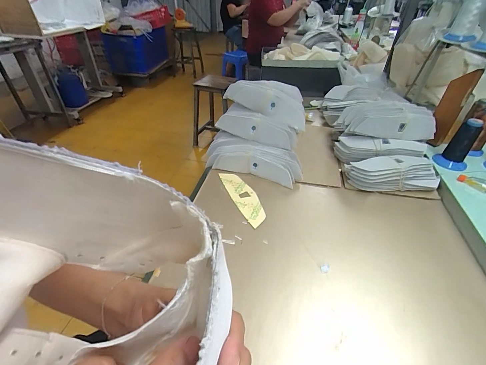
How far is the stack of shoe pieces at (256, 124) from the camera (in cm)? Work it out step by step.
Endpoints: (222, 114), (295, 143)
True size: about 19.9 cm
Apparent size = sqrt((295 - 222)^2 + (143 - 114)^2) = 79 px
Focal length: about 250 px
Depth = focal length * true size / apparent size = 250 * 19.9 / 79 = 63.0 cm
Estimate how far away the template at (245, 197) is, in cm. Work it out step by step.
Endpoints: (220, 172), (258, 226)
True size: about 14.5 cm
Apparent size = sqrt((258 - 220)^2 + (226 - 172)^2) = 66 px
Depth = focal length * true size / apparent size = 250 * 14.5 / 66 = 54.9 cm
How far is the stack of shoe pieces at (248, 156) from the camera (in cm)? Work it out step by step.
Endpoints: (208, 148), (302, 172)
True size: about 23.8 cm
Apparent size = sqrt((302 - 208)^2 + (172 - 148)^2) = 97 px
Depth = focal length * true size / apparent size = 250 * 23.8 / 97 = 61.3 cm
